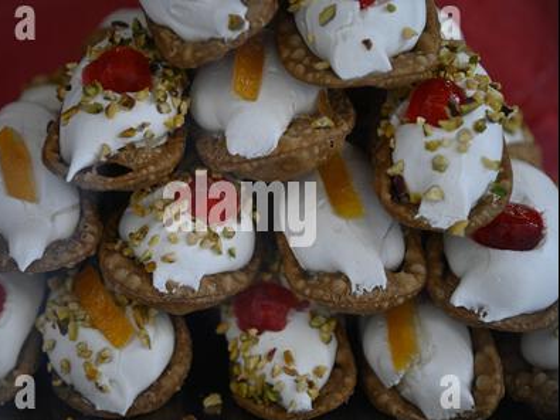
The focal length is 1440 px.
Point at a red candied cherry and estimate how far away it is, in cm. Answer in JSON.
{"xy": [513, 230], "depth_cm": 54.6}
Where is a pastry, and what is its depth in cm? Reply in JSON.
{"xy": [445, 149], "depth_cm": 52.2}
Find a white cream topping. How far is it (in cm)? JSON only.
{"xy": [17, 212], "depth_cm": 53.9}
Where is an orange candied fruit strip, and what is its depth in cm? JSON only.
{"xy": [102, 308], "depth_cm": 55.9}
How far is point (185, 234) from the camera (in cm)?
54.0
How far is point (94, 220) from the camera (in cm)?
54.9
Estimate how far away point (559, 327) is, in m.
0.566
